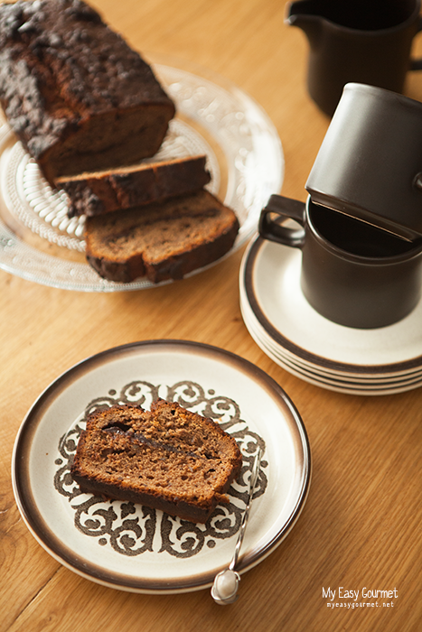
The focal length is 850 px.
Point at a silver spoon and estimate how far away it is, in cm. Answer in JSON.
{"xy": [229, 575], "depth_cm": 47.9}
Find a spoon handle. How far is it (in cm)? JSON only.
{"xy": [247, 507], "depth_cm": 50.8}
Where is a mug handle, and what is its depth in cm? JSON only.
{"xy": [277, 227], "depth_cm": 59.1}
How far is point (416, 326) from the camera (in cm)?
57.8
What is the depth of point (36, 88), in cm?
66.1
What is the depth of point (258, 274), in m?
0.609
